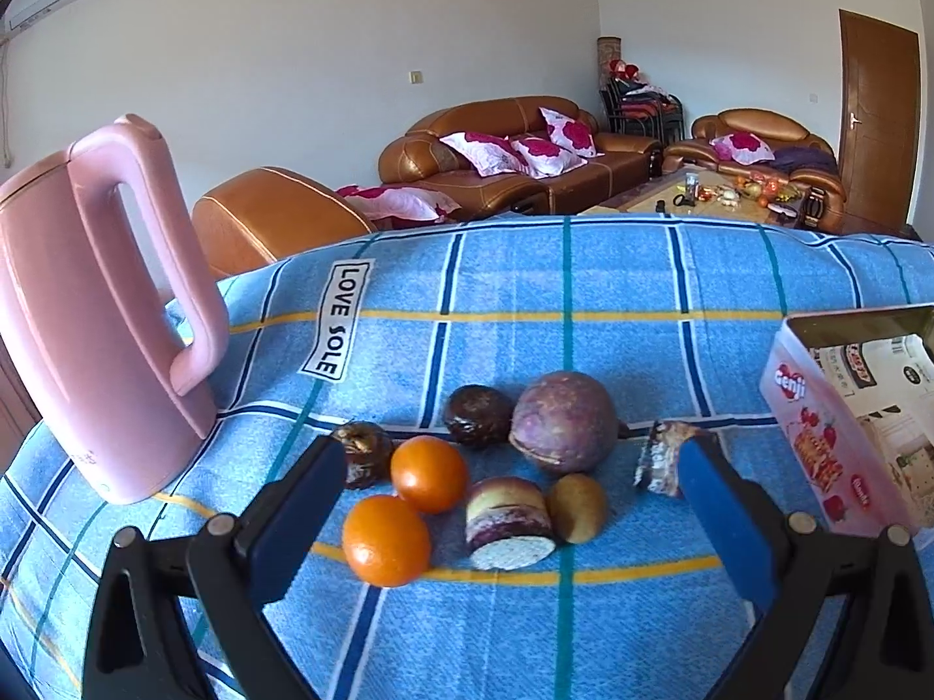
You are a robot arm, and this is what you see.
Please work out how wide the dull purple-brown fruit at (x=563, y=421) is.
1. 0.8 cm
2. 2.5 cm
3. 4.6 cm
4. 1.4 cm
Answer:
3
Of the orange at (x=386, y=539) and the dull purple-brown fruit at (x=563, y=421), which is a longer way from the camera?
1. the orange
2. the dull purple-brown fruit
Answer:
2
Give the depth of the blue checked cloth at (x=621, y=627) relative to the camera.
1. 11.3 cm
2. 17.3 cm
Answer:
1
